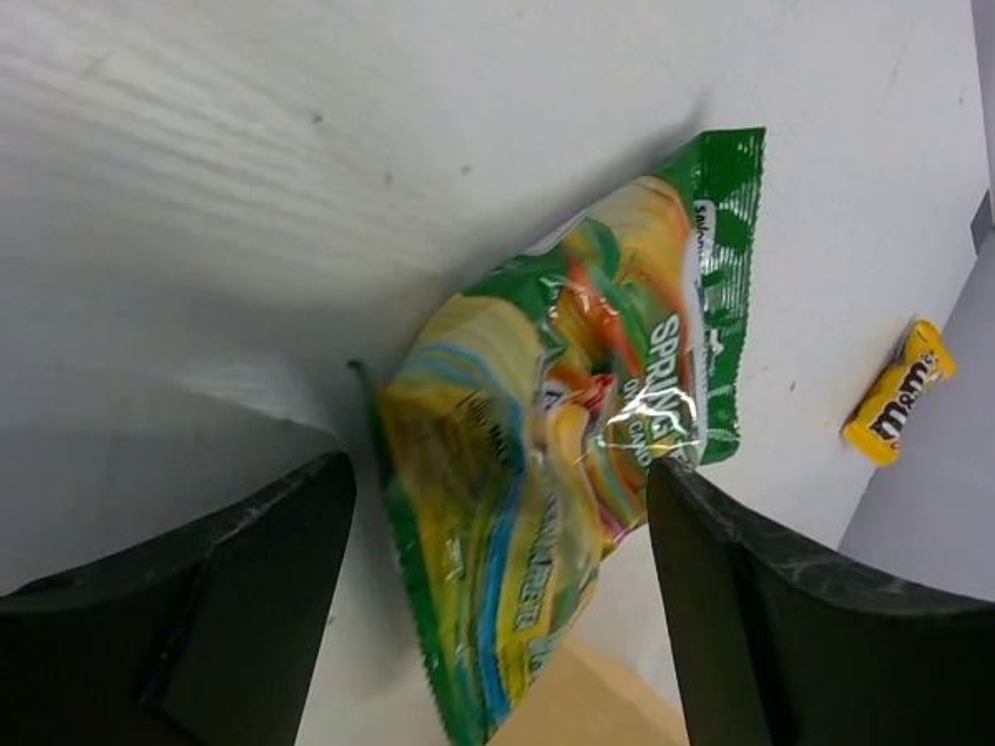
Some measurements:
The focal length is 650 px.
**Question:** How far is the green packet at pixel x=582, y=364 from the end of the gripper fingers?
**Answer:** Approx. 34 millimeters

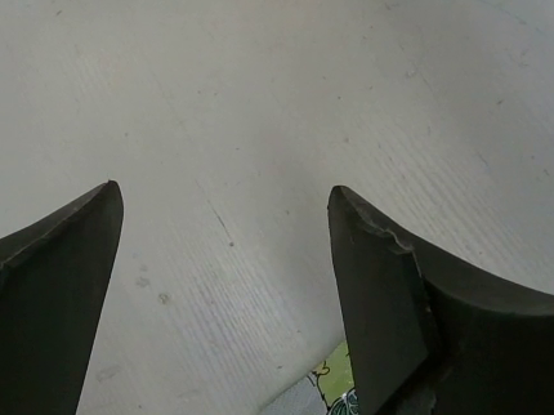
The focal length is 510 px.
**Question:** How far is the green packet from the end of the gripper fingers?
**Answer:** Approx. 157 millimeters

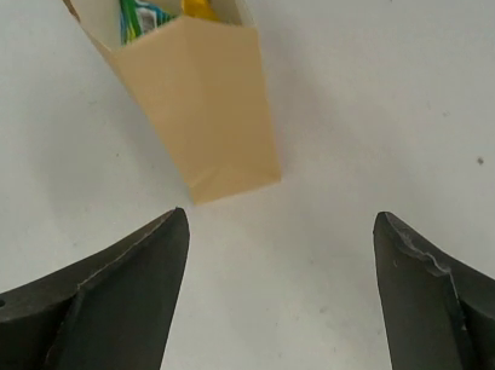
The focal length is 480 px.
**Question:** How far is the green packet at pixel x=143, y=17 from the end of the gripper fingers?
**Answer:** Approx. 282 millimeters

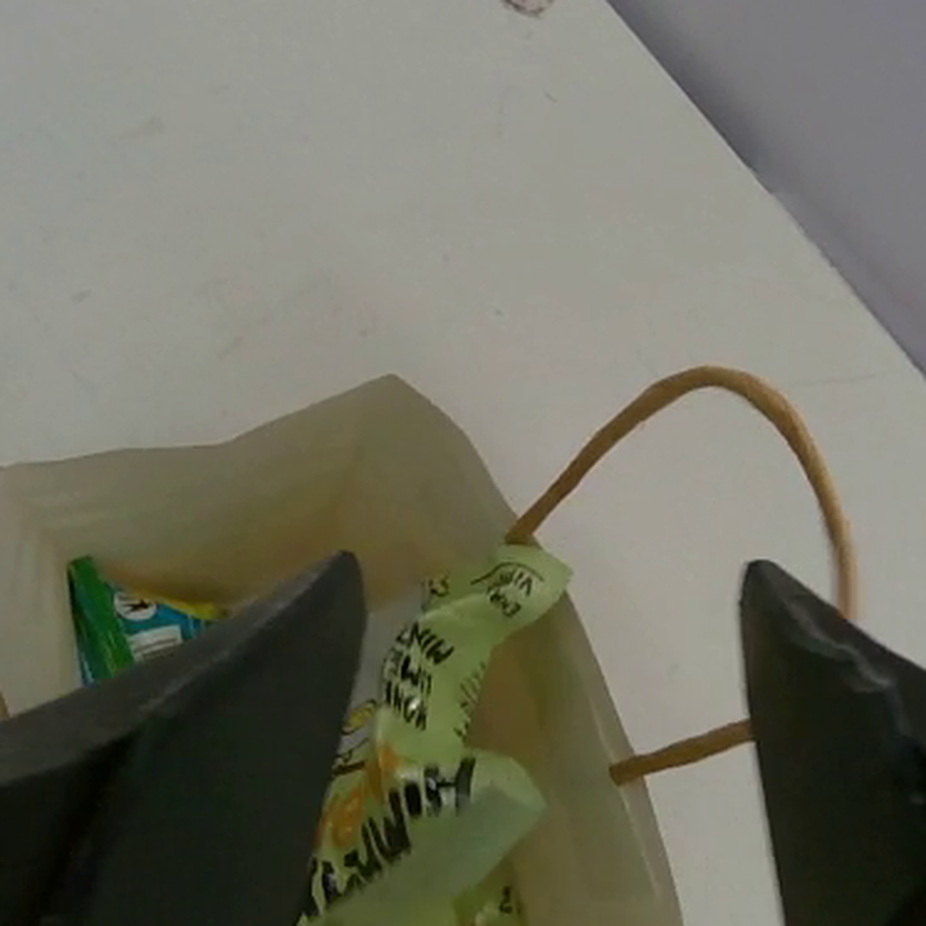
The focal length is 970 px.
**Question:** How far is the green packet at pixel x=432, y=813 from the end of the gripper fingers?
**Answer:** Approx. 84 millimeters

